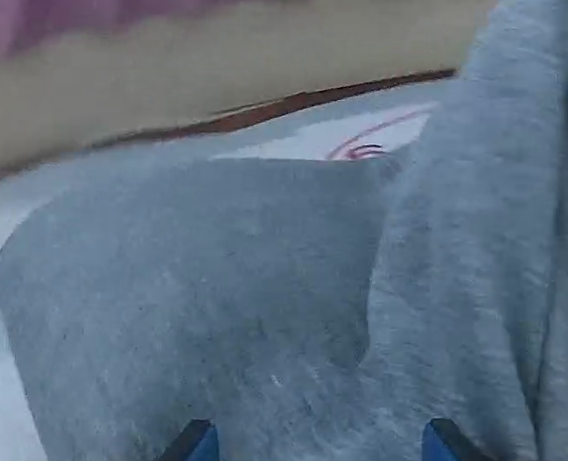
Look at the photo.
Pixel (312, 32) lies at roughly 16.3 in from the camera.
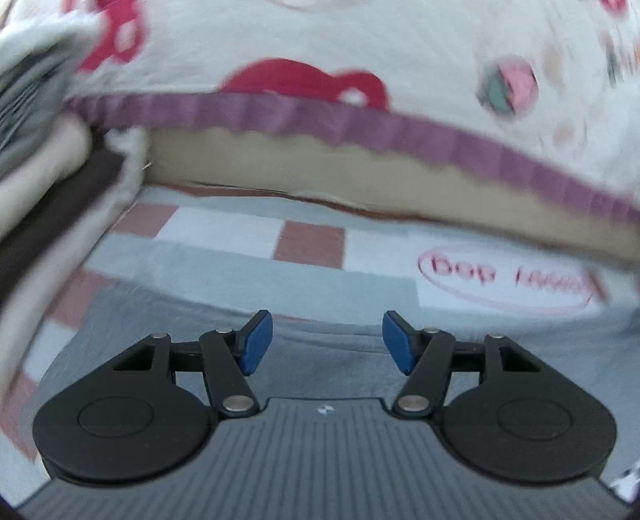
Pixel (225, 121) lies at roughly 12.2 in from the camera.
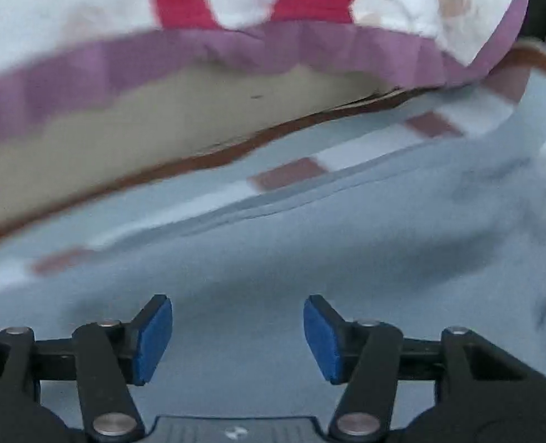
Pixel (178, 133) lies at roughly 12.7 in from the camera.
